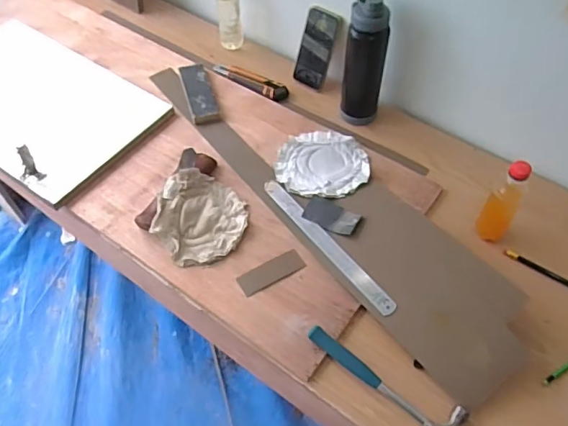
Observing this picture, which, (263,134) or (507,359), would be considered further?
(263,134)

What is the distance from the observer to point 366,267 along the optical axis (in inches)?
33.13

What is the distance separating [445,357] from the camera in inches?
29.72

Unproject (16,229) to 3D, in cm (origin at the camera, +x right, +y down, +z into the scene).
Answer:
(-87.4, 5.5, 165.9)

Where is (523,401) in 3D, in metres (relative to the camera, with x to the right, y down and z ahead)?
(0.350, 0.276, 0.741)

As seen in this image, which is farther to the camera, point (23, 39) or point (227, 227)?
point (23, 39)

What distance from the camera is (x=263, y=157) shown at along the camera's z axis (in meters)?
1.013

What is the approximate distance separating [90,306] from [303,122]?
881 millimetres

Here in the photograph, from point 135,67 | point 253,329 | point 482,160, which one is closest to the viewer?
point 253,329

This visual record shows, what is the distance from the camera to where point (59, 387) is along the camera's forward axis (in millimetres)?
1360

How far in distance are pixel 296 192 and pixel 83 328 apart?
0.863 metres

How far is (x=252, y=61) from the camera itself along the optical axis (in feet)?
3.964

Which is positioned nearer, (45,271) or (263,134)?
(263,134)

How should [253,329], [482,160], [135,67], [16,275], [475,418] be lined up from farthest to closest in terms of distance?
[16,275], [135,67], [482,160], [253,329], [475,418]

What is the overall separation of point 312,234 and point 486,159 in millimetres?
405

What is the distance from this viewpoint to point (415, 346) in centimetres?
77.7

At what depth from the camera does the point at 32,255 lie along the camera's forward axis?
1.609 meters

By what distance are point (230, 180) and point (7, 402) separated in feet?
3.033

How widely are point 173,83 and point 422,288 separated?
0.707m

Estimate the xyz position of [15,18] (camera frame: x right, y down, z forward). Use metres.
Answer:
(-0.679, -0.493, 1.286)

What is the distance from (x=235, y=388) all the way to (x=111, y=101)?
79.4cm

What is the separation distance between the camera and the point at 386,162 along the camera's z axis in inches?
40.29

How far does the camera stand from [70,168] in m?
0.989
